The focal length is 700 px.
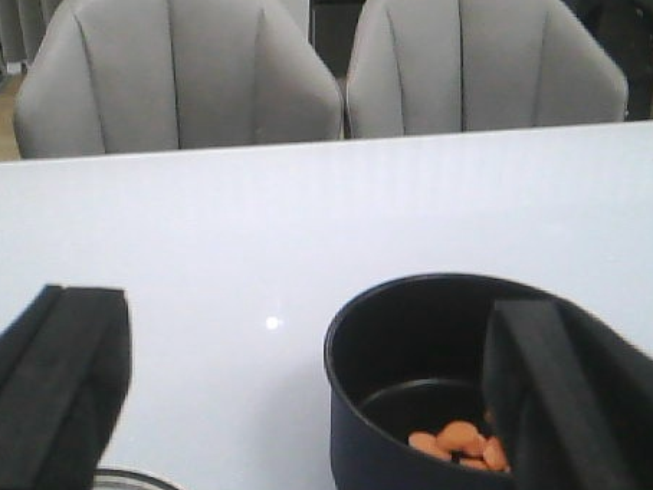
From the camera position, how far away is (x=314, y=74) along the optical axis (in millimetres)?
1075

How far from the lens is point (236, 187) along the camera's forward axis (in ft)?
2.564

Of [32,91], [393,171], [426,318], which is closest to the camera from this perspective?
[426,318]

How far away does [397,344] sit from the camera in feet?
1.558

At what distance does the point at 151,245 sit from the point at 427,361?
303mm

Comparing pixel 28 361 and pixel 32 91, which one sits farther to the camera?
pixel 32 91

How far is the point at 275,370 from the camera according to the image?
1.675 ft

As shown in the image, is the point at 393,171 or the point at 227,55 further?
the point at 227,55

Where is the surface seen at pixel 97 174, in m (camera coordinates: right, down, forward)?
(-0.263, -0.081, 0.800)

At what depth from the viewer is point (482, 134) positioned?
94.1 cm

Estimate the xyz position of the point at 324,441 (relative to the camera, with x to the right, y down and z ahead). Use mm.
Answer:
(-2, 121, 453)

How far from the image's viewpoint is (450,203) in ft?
2.487

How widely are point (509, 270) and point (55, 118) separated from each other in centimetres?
67.7

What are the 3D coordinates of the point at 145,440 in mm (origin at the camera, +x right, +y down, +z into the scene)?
(-112, 121, 453)

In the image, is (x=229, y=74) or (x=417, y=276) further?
(x=229, y=74)

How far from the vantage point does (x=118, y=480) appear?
16.53 inches

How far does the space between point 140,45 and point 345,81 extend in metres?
0.328

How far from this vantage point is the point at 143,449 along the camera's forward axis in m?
0.446

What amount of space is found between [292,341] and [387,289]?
0.392 ft

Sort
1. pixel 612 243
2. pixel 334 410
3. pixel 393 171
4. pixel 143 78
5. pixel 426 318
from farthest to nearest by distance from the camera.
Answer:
pixel 143 78 > pixel 393 171 > pixel 612 243 > pixel 426 318 > pixel 334 410

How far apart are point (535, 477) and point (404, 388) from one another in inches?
15.87

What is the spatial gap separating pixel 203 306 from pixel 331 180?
27.6 centimetres

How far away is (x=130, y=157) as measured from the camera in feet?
2.769
